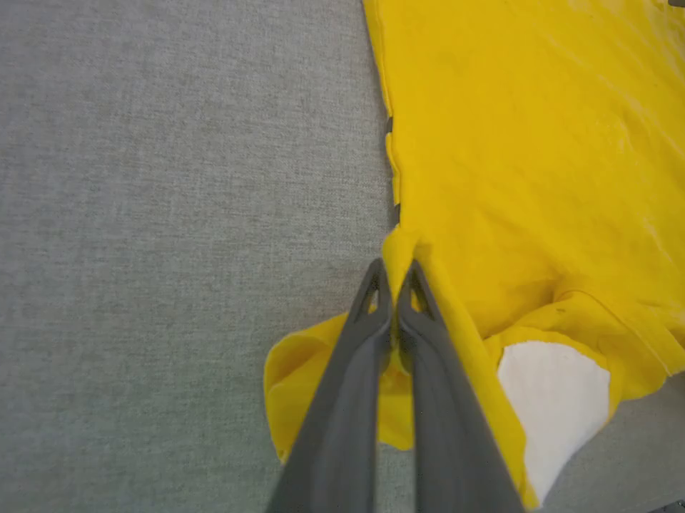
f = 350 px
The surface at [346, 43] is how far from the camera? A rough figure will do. 0.16 m
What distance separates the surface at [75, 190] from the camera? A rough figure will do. 0.13 m
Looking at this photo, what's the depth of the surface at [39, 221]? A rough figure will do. 0.13 m
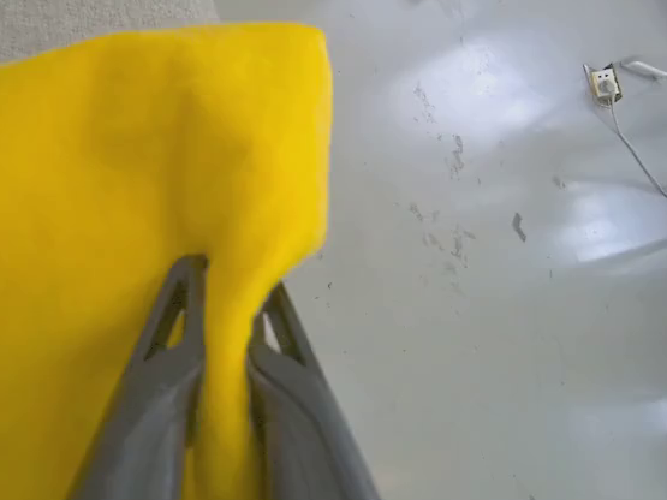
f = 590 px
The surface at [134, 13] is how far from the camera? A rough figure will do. 0.26 m
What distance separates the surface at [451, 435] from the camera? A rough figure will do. 0.99 m
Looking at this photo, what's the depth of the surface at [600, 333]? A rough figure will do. 1.43 m
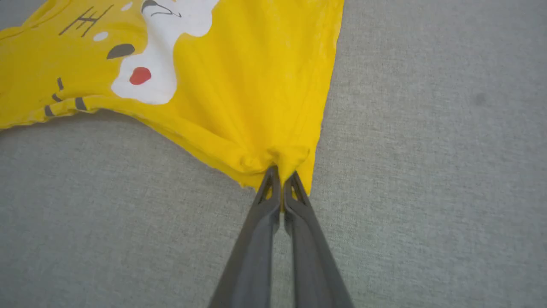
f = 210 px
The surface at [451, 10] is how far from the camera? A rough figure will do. 0.21 m
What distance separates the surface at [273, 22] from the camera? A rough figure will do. 0.18 m
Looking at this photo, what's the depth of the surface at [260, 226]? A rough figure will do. 0.07 m
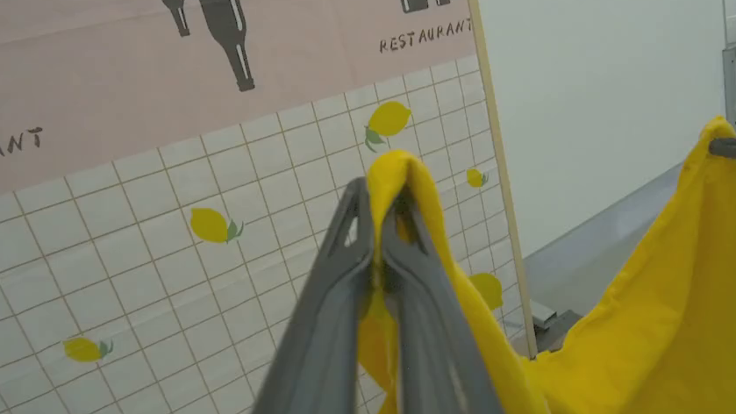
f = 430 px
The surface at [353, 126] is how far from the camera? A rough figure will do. 0.59 m
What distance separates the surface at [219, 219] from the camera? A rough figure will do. 0.53 m
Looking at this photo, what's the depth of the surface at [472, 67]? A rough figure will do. 0.67 m
